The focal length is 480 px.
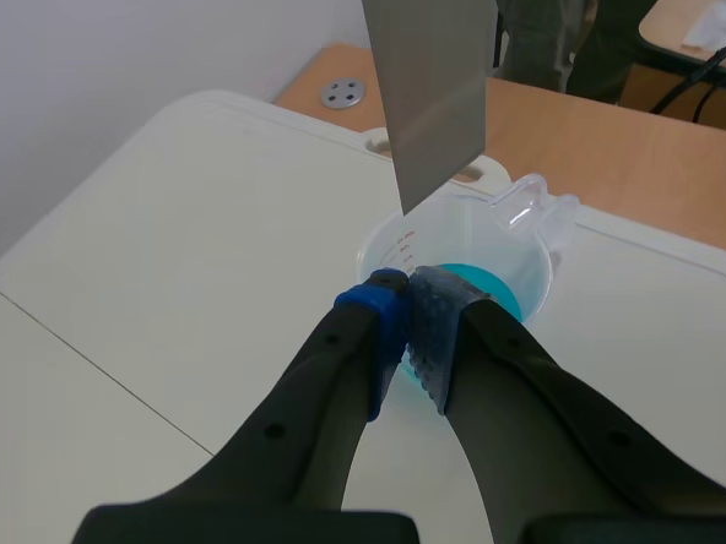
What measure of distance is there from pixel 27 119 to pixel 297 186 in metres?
0.338

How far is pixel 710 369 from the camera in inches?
10.75

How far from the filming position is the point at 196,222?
0.402 meters

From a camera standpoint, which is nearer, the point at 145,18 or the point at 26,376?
the point at 26,376

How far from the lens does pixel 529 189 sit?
0.875ft

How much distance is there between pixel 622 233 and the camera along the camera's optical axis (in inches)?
12.95

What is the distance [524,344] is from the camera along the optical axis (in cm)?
9.1

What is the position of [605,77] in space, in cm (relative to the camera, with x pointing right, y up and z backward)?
(51.6, 41.5, -101.8)

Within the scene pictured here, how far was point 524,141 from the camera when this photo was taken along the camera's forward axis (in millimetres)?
679

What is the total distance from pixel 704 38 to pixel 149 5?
2.613 feet

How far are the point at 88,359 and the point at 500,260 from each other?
297 mm

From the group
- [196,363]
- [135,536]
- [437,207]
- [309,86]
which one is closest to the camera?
[135,536]

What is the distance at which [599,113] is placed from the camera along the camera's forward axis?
68.0cm

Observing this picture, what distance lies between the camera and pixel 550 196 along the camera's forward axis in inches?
10.60

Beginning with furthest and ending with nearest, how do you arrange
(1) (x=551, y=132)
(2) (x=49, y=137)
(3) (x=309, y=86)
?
(3) (x=309, y=86), (1) (x=551, y=132), (2) (x=49, y=137)

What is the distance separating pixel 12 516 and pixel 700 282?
1.489ft

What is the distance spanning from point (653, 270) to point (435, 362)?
0.855 ft

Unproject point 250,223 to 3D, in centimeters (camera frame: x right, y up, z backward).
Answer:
(-9.1, 3.9, -39.2)

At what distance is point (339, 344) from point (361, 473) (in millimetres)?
209

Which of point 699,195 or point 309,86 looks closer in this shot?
point 699,195

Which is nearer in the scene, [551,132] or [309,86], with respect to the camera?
[551,132]

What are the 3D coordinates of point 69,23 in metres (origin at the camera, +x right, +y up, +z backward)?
(-0.317, 0.268, -0.516)

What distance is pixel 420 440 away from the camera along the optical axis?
0.918ft
